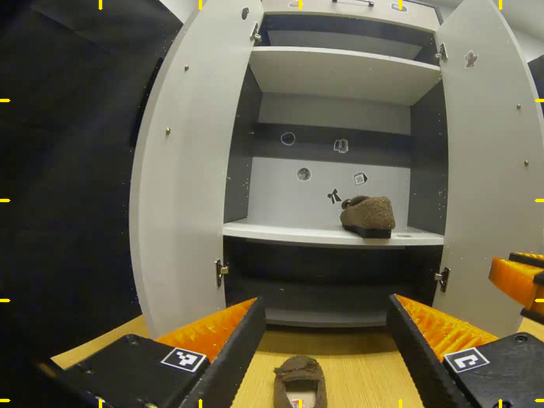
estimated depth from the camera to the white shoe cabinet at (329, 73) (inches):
23.5
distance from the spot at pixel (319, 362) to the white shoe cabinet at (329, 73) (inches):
32.8
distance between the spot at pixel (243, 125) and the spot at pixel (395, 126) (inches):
19.2
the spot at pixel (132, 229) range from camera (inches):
9.8
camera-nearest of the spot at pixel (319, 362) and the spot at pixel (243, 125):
spot at pixel (319, 362)
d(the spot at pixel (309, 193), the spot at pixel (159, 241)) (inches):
22.7
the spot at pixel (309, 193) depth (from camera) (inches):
31.3
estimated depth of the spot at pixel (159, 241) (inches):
11.3
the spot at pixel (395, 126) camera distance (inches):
27.9
